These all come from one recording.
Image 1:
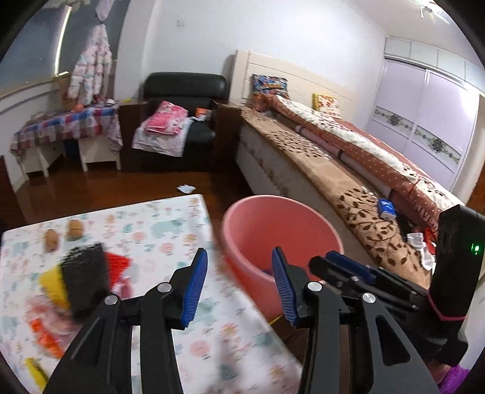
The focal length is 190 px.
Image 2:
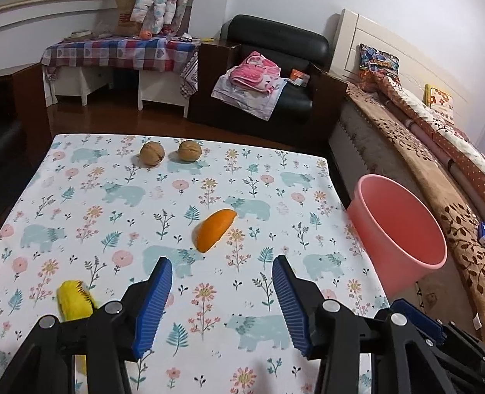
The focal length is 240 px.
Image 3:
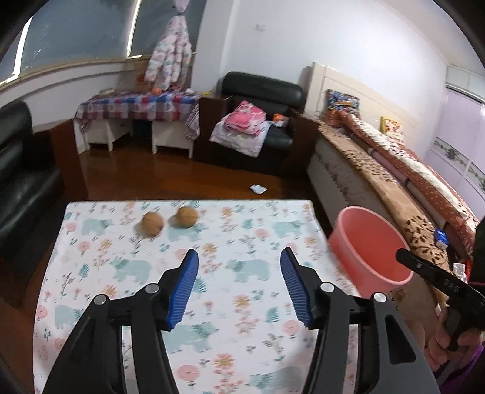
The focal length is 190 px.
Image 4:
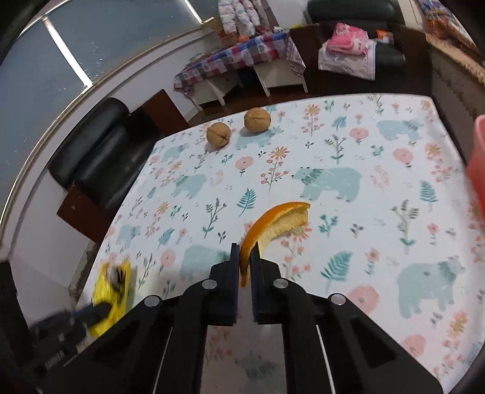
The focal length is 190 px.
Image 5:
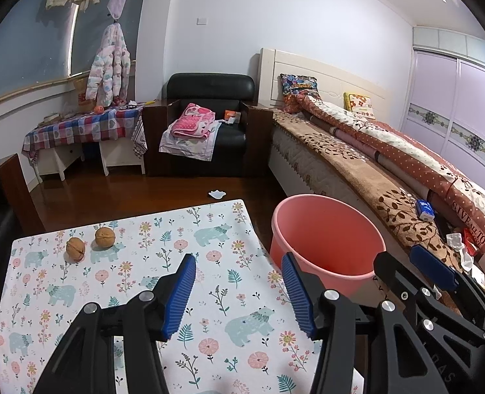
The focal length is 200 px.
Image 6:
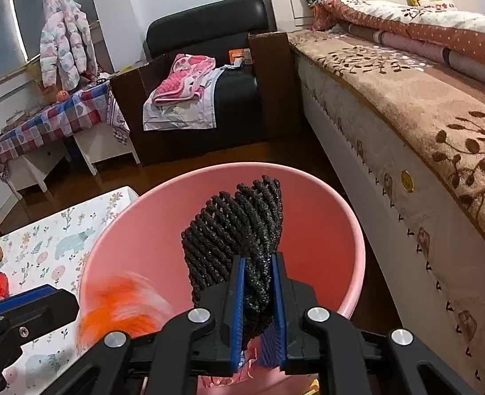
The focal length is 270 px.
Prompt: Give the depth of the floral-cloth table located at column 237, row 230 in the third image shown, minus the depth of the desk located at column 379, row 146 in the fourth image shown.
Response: 6.8 inches

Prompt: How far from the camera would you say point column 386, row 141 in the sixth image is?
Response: roughly 17.9 inches

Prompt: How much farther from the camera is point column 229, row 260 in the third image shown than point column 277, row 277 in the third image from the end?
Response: 7.4 inches

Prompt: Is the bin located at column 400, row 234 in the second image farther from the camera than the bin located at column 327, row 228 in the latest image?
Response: yes

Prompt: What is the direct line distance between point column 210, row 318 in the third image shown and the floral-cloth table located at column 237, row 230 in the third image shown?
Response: roughly 6.3 inches

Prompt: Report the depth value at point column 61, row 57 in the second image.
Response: roughly 46.0 inches

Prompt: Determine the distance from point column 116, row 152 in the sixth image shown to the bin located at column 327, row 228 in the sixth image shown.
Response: roughly 61.9 inches

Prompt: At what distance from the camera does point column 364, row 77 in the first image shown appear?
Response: roughly 70.5 inches

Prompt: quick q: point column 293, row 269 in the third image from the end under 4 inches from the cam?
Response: no

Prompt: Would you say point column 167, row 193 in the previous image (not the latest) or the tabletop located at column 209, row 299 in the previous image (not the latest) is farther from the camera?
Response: point column 167, row 193 in the previous image (not the latest)

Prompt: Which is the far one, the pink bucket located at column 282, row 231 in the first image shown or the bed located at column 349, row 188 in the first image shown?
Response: the bed

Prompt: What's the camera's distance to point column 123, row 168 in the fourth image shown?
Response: roughly 36.6 inches

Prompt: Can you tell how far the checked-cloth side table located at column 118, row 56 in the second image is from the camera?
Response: roughly 47.7 inches

